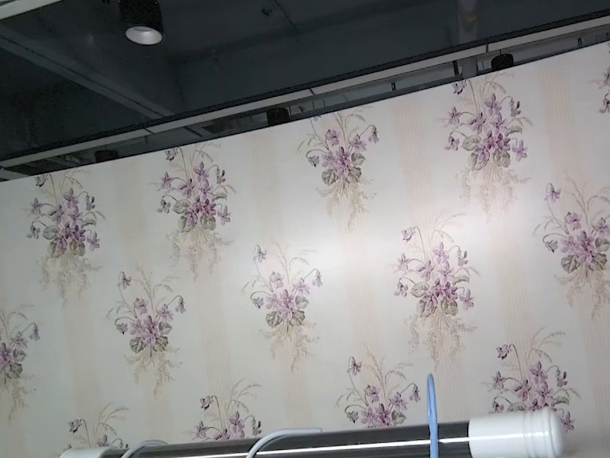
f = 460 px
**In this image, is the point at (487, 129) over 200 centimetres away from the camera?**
No.

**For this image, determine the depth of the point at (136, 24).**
Approximately 244.1 centimetres.

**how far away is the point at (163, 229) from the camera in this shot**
Approximately 78.5 centimetres.

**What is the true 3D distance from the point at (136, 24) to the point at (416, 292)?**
Approximately 220.9 centimetres.

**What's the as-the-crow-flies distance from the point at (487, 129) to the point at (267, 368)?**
Approximately 46.4 centimetres.

